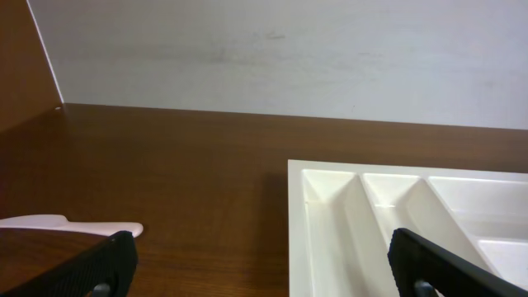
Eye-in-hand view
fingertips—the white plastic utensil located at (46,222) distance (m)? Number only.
0.351
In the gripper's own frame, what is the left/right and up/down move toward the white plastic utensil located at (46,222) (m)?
left: 0.264, then down: 0.148
